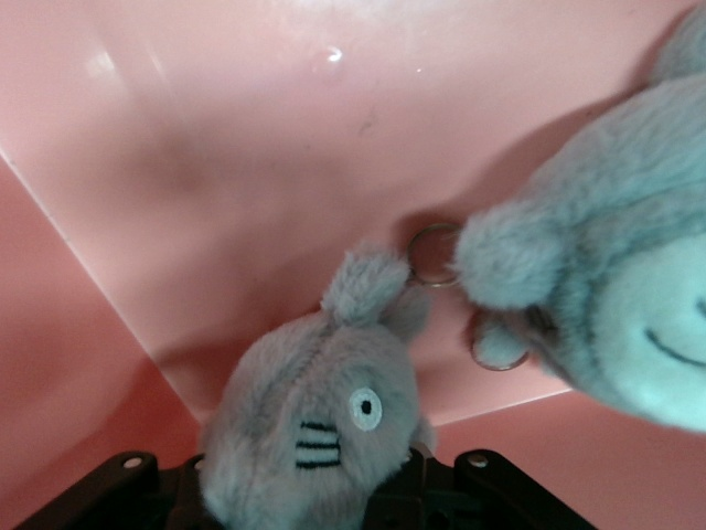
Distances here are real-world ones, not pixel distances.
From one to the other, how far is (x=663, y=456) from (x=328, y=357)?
127 millimetres

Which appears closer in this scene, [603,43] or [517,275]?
[517,275]

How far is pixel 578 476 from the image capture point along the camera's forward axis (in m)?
0.150

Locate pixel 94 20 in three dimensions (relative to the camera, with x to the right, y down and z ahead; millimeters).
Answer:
(-73, -69, 118)

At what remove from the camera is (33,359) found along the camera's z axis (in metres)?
0.129

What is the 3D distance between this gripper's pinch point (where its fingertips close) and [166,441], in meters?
0.065

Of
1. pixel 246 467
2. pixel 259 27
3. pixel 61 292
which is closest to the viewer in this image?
pixel 246 467

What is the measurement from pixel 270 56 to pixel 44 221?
96 millimetres

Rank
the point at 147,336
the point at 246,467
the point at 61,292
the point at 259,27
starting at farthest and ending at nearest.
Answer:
the point at 147,336 → the point at 61,292 → the point at 259,27 → the point at 246,467

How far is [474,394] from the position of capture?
7.01 inches

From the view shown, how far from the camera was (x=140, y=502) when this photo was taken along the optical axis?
0.098 metres

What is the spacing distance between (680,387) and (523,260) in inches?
1.67

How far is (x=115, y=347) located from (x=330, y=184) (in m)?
0.101

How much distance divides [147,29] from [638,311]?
143 millimetres

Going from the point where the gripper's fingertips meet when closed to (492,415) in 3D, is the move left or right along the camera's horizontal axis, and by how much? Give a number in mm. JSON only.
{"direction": "right", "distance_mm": 69}

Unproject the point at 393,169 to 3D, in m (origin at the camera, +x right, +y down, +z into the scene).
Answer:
(0.012, -0.031, 0.136)

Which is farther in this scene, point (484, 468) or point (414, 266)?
point (414, 266)

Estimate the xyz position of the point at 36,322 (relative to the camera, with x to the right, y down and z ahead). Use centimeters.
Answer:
(-10.0, 1.8, 13.2)

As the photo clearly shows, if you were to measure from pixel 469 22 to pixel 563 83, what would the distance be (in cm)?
3.3

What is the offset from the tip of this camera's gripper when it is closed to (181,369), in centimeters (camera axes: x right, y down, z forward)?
(-6.0, -1.8, 1.0)

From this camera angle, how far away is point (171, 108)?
0.422 ft

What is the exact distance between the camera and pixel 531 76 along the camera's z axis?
0.123 meters

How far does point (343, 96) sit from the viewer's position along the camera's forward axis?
4.98 inches

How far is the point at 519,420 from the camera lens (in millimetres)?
175

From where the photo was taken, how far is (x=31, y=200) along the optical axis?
0.142 metres

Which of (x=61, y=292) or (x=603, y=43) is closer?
(x=603, y=43)
